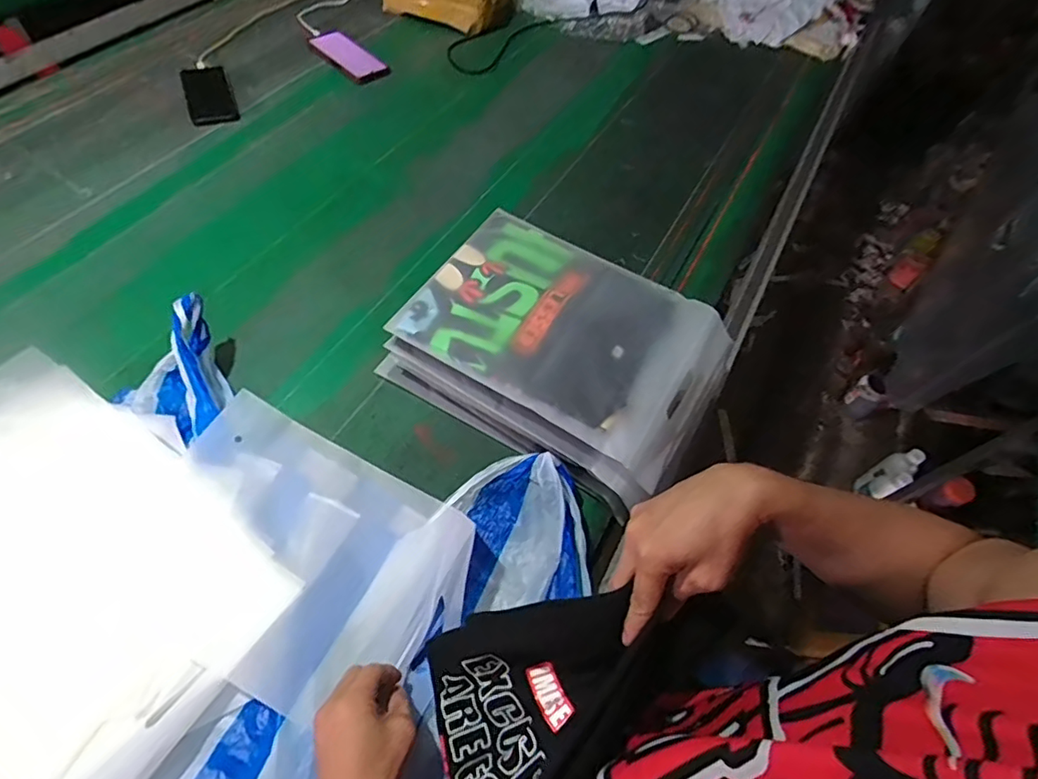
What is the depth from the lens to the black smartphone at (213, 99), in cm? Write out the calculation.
Opposite edges: (203, 66), (217, 124)
True span parallel to the image plane ≈ 10.6 cm
Span in the image = √((217 - 203)² + (124 - 66)²) = 60 px
Focal length ≈ 550 px
Distance = focal length · true span / span in the image = 550 · 10.6 / 60 = 97.2 cm
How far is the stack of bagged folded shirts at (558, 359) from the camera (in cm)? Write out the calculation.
Opposite edges: (436, 271), (696, 429)
True span parallel to the image plane ≈ 37.8 cm
Span in the image = √((696 - 436)² + (429 - 271)²) = 304 px
Distance = focal length · true span / span in the image = 550 · 37.8 / 304 = 68.4 cm
